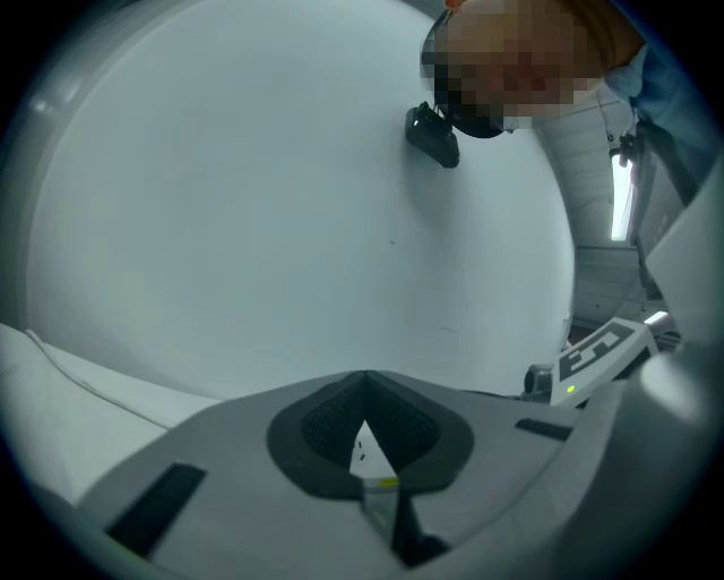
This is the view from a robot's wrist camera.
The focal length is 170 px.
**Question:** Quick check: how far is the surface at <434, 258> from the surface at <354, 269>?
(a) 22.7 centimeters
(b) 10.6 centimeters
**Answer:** (b)

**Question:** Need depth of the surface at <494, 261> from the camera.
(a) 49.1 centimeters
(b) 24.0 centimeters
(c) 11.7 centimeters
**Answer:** (b)

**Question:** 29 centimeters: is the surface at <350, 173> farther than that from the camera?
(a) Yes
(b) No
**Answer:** (b)

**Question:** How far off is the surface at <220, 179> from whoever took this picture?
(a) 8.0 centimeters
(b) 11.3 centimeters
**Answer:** (b)

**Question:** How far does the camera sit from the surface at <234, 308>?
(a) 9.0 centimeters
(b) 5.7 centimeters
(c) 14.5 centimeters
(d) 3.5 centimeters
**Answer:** (c)

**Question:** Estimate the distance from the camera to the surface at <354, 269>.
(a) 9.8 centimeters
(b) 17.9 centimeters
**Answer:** (b)

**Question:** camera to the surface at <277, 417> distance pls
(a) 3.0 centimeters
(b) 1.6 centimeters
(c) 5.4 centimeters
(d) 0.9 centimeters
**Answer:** (c)

